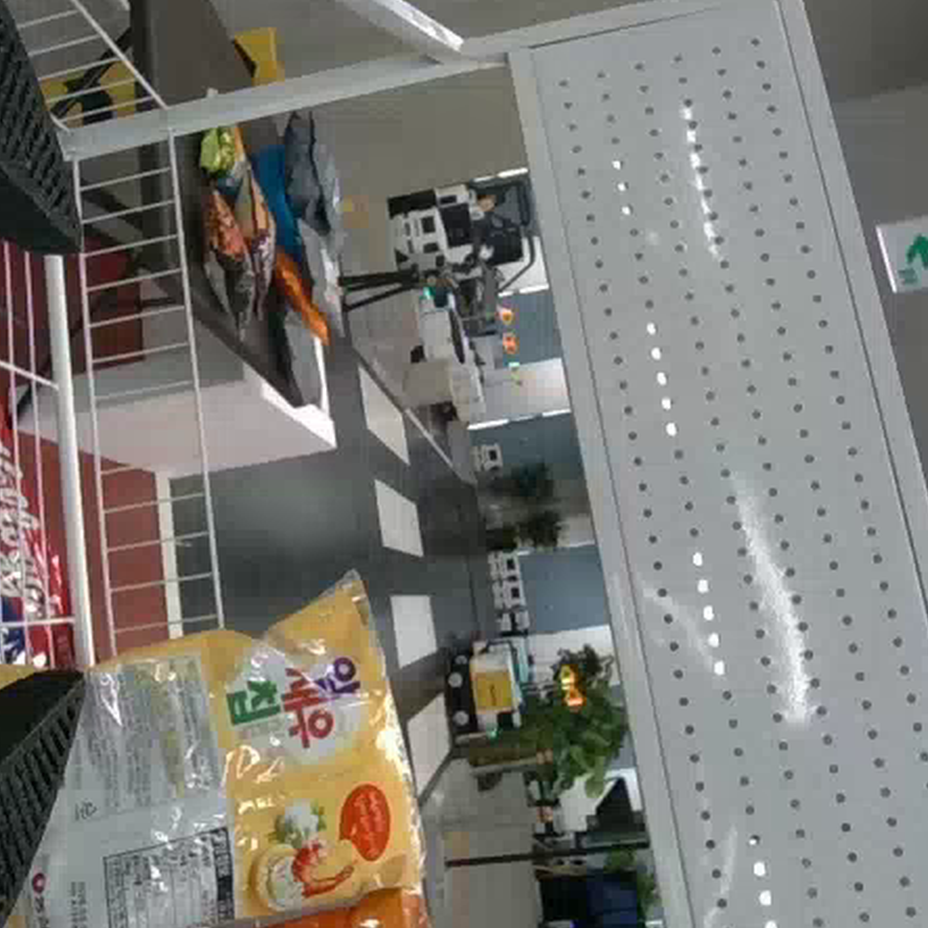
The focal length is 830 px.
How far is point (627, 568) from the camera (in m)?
0.49
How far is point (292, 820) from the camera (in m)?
0.45
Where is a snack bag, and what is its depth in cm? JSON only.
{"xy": [237, 788], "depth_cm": 44.3}
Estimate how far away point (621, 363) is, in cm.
50.6
